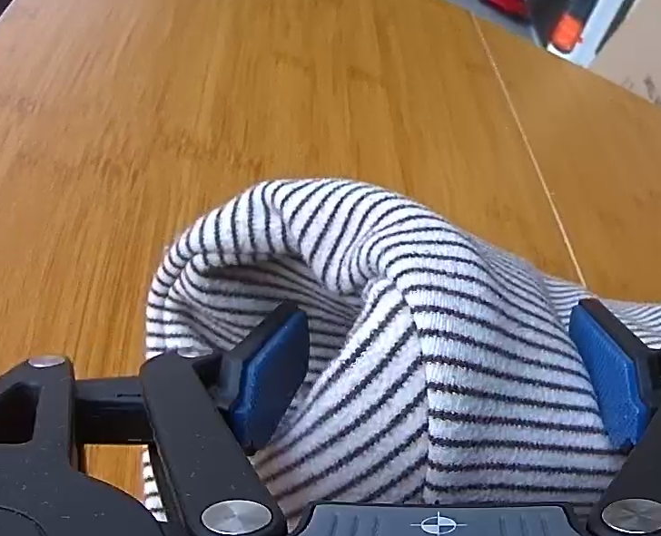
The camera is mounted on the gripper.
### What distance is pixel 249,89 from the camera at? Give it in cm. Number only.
27.8

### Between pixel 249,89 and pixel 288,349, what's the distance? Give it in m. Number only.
0.183

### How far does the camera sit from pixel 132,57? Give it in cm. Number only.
25.6

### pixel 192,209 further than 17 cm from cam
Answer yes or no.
Yes

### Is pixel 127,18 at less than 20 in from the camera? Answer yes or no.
Yes

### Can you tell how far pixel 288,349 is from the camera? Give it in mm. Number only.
120

